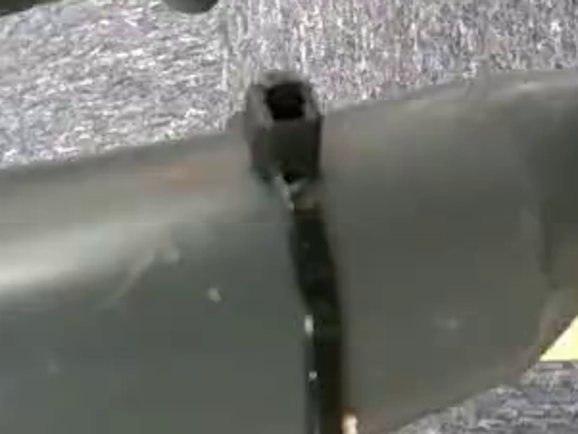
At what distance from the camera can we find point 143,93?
0.922 metres

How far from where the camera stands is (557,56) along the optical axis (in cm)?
64.0

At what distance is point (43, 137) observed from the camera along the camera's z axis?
1.015 m

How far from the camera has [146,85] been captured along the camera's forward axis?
0.920 m

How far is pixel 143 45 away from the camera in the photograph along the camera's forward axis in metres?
0.930

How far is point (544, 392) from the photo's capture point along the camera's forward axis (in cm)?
61.9

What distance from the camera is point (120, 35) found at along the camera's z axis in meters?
0.955

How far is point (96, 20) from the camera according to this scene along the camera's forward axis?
98.1 centimetres

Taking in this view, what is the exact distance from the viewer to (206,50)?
87.3 centimetres
